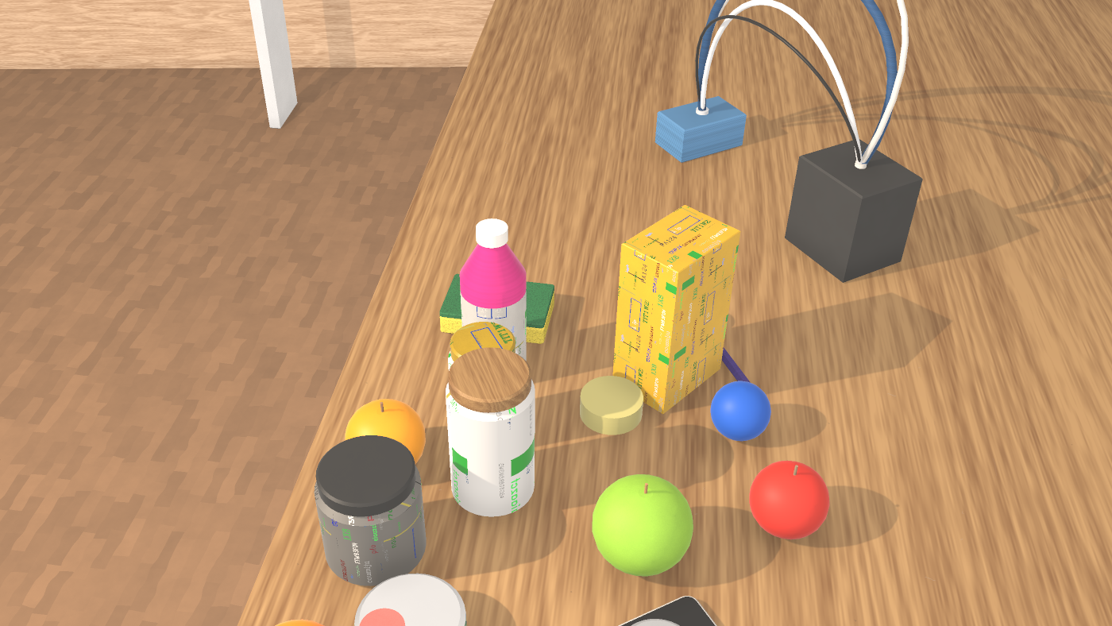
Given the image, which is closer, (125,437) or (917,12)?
(917,12)

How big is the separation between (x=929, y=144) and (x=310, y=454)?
0.974m

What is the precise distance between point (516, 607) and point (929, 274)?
666 millimetres

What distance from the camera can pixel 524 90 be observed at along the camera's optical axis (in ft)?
5.245

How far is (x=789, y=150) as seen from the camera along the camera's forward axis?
4.808 ft

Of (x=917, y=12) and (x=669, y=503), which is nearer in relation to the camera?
(x=669, y=503)

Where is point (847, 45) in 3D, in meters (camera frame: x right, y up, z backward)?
(0.482, 0.441, -1.748)

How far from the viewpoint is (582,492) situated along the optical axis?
959mm

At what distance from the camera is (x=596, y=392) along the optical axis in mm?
1033

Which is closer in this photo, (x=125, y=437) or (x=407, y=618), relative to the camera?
(x=407, y=618)

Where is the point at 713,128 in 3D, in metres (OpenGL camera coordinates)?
(0.212, 0.249, -1.425)

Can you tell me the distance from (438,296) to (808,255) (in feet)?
1.444

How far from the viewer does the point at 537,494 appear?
95.6cm

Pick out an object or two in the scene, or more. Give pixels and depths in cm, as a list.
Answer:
- jar [491,431]: 86.4 cm
- ball [740,411]: 97.8 cm

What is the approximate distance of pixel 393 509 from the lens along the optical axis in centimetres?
82.9

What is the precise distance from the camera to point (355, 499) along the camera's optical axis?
2.678 feet

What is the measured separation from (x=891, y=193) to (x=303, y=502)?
0.705 m

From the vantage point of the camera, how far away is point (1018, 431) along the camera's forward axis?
103.1 centimetres
